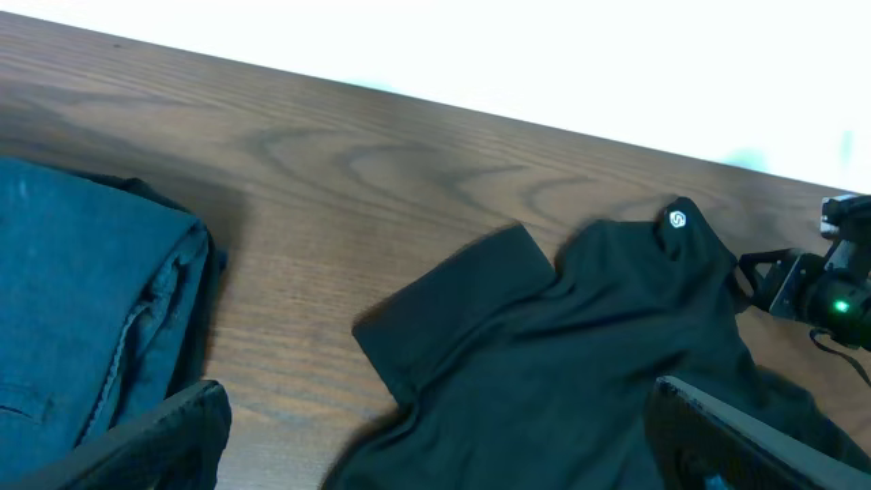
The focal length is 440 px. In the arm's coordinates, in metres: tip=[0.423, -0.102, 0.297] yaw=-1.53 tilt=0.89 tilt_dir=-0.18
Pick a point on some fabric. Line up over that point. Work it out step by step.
Fabric: at (521, 351)
Going straight down, the gripper lands at: (343, 425)
Gap right in the picture ≈ 0.163 m
Gap up in the picture ≈ 0.067 m
Picture right, in the arm's axes = (cos(yaw), sin(yaw)) = (cos(-1.53), sin(-1.53)) = (0.041, -0.999)
Picture up, in the arm's axes = (-sin(yaw), cos(yaw)) = (0.999, 0.041)
Move = gap right × picture right + gap up × picture up = 0.163 × (0.041, -0.999) + 0.067 × (0.999, 0.041) = (0.074, -0.160) m
New position = tip + move = (0.423, -0.102) + (0.074, -0.160) = (0.497, -0.262) m
Length of the move = √(0.074² + (-0.160)²) = 0.176 m
Already lined up (within 0.02 m)? 0.176 ≥ 0.02, so no
